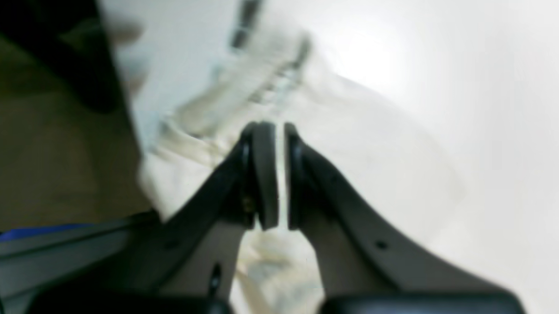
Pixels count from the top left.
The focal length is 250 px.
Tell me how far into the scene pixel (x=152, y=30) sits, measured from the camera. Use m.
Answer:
0.24 m
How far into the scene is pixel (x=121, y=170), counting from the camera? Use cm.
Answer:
95 cm
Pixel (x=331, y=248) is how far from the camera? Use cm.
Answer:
7 cm
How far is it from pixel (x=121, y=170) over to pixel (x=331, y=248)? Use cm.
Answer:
107 cm
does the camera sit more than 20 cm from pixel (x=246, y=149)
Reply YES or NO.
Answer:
NO
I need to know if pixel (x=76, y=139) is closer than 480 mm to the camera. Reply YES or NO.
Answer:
NO
